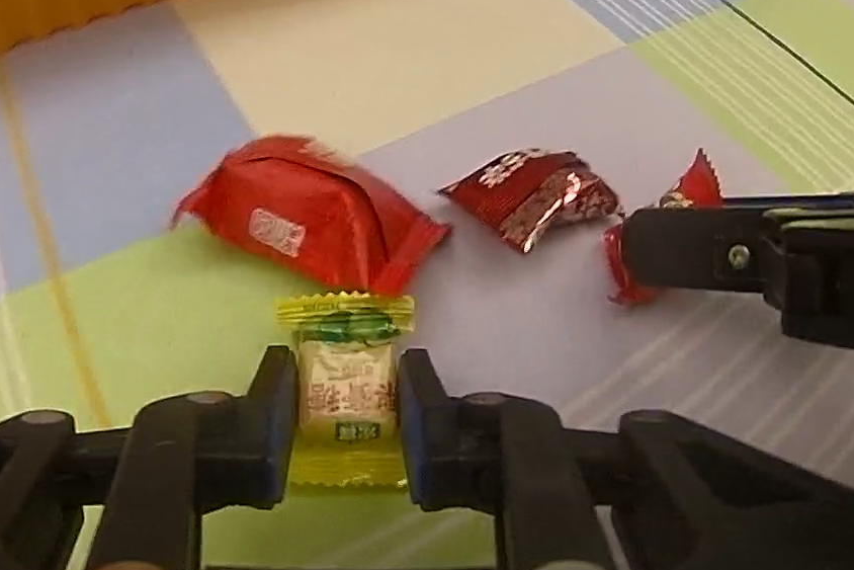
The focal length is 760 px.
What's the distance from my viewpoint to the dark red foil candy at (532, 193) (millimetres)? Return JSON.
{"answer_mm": 201}
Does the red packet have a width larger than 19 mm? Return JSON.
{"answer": true}
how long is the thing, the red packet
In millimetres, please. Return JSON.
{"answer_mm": 58}
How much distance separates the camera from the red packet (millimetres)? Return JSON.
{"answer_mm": 181}
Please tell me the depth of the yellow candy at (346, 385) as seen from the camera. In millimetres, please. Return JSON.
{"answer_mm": 143}
